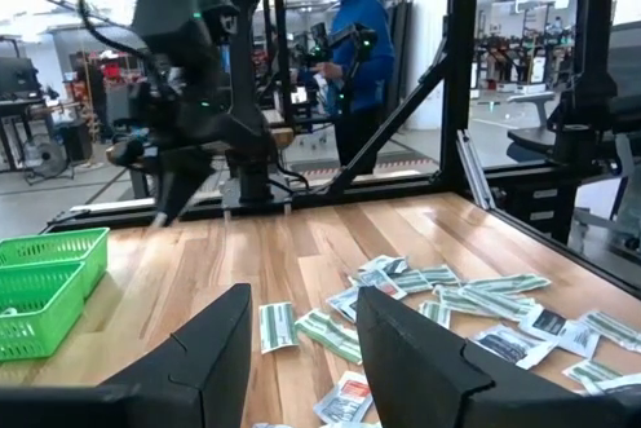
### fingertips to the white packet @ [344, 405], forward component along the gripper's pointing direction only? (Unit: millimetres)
161 mm more.

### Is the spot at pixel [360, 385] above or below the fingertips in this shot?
In the shot, the spot at pixel [360, 385] is below the fingertips.

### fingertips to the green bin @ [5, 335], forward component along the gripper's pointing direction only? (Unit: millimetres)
242 mm more.

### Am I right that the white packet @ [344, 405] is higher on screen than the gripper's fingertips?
No.

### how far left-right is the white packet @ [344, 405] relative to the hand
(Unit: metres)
Estimate: 0.043 m to the right.

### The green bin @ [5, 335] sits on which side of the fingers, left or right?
Confirmed: left.

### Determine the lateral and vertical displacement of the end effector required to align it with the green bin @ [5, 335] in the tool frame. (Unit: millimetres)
The gripper should go 266 mm to the left and 167 mm down.

